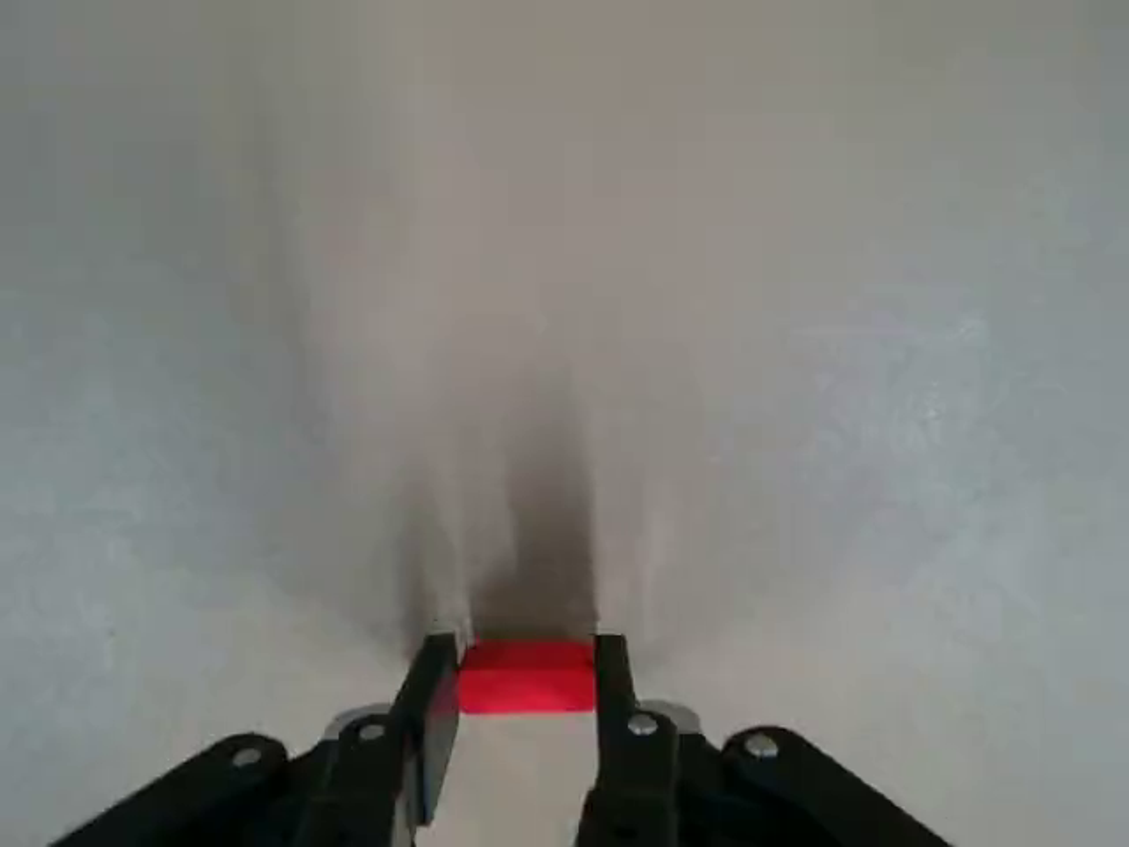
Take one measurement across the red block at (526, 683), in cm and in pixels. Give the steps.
Real span ≈ 1.7 cm
Endpoints: (526, 639), (526, 715)
Apparent span = 715 − 639 = 76 px
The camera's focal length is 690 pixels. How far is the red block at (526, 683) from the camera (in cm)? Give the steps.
Depth = focal length × real span ÷ apparent span = 690 × 1.7 ÷ 76 = 15.4 cm
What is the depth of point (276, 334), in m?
0.153
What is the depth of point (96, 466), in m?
0.160
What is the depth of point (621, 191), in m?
0.145
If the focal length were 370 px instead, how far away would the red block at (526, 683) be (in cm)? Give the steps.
Depth = focal length × real span ÷ apparent span = 370 × 1.7 ÷ 76 = 8.3 cm
